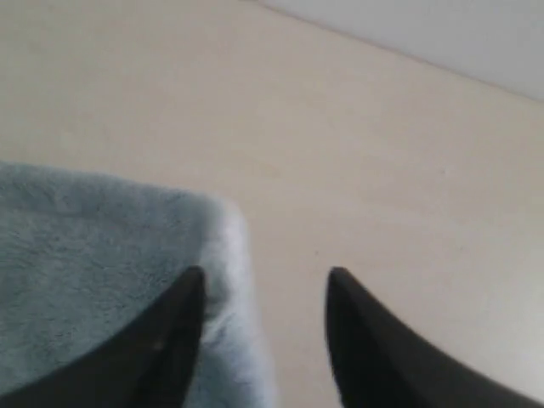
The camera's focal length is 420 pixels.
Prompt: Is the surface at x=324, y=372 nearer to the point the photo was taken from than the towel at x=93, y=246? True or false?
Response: False.

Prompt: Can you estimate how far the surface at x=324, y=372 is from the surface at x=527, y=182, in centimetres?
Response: As the crow flies, the surface at x=527, y=182 to the surface at x=324, y=372 is 21.7 centimetres.

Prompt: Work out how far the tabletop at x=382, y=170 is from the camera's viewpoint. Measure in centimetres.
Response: From the lens, the tabletop at x=382, y=170 is about 29.1 centimetres away.

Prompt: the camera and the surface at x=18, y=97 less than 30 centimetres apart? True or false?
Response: True.

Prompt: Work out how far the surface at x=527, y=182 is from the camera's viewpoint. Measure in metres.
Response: Seen from the camera, the surface at x=527, y=182 lies at a depth of 0.329 metres.

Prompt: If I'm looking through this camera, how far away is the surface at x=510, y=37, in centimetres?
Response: Looking through the camera, the surface at x=510, y=37 is about 29.4 centimetres away.

